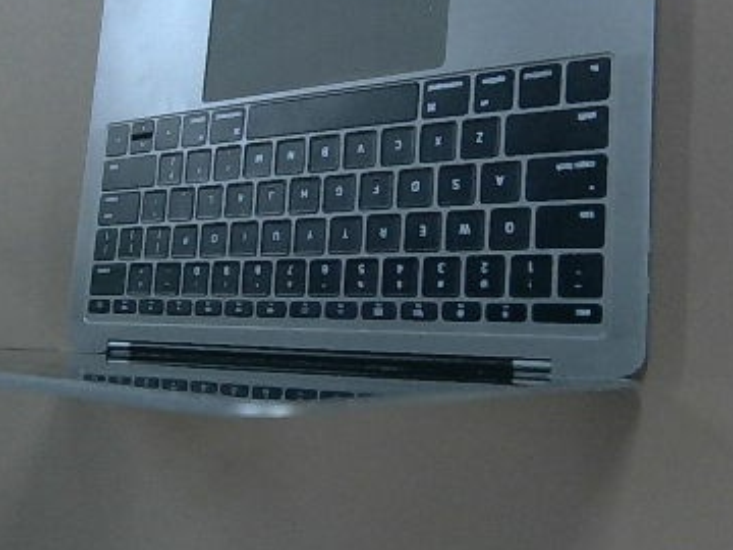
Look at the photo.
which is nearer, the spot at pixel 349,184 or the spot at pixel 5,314 the spot at pixel 349,184
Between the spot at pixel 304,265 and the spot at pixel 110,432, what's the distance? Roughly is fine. 6 in
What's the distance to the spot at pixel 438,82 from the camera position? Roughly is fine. 15 in
